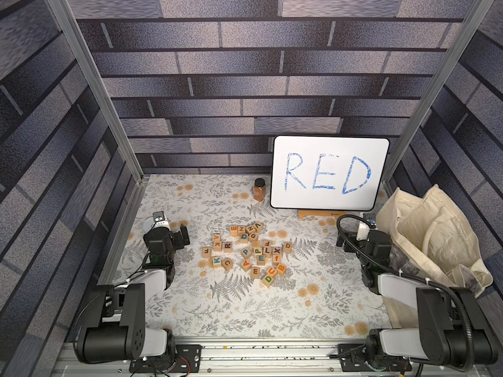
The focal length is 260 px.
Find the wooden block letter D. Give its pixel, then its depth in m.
(267, 280), 0.881 m
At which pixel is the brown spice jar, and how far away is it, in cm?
(259, 188), 108.1 cm
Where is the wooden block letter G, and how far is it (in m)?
(227, 263), 0.919 m
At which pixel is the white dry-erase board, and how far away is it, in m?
(308, 172), 0.980 m
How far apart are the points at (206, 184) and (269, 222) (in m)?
0.35
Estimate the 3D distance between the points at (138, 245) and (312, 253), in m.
0.67
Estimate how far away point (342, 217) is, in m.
0.75
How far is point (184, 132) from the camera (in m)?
1.09
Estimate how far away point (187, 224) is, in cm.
106.9
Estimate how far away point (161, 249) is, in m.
0.71
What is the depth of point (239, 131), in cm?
109.4
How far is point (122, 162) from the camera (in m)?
1.14
